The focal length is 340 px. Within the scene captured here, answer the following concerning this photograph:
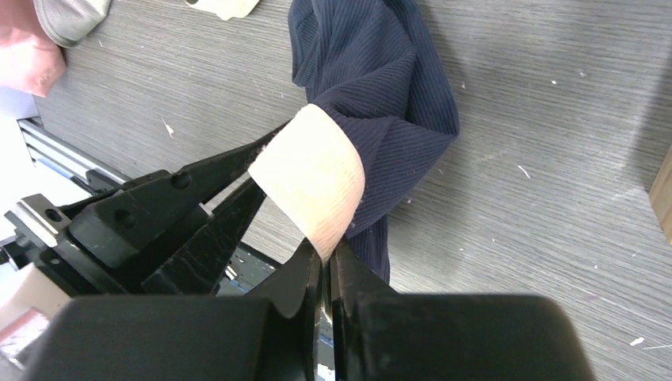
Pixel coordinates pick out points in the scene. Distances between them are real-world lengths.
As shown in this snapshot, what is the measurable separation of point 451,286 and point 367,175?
0.162 meters

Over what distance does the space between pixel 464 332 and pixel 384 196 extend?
127mm

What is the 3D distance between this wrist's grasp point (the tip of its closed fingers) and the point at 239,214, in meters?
0.044

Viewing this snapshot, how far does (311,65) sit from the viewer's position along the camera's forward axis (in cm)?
22.0

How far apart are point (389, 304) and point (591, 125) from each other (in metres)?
0.194

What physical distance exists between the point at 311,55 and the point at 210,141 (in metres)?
0.164

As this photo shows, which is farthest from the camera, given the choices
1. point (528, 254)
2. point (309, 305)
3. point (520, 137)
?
point (528, 254)

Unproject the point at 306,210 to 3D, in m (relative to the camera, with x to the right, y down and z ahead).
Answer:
(-0.009, 0.005, 0.115)

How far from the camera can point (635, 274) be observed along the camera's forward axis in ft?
0.623

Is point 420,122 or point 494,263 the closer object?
point 420,122

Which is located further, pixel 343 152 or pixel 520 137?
pixel 520 137

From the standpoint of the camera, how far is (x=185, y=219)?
5.86 inches

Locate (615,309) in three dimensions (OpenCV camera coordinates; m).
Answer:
(0.170, 0.069, 0.203)

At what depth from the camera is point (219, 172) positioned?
0.163 m

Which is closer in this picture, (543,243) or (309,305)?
(309,305)

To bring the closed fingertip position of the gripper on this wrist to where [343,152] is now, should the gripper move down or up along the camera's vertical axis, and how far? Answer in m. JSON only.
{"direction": "up", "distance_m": 0.033}

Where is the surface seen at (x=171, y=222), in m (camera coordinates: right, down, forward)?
(-0.065, 0.011, 0.137)

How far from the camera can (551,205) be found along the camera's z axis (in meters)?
0.199

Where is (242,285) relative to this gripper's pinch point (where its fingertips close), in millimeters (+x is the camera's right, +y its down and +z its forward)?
(-106, 92, 265)

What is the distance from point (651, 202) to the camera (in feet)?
0.543

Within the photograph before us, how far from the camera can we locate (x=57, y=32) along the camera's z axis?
342 millimetres

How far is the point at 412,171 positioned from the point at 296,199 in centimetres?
7.3

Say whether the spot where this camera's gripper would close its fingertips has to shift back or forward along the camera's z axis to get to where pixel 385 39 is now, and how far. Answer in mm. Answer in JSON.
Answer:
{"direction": "forward", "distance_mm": 35}

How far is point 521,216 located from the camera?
0.210m

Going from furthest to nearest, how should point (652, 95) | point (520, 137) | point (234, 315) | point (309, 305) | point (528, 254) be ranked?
point (528, 254)
point (520, 137)
point (652, 95)
point (309, 305)
point (234, 315)

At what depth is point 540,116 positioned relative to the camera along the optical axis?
0.183 meters

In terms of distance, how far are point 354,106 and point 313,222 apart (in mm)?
64
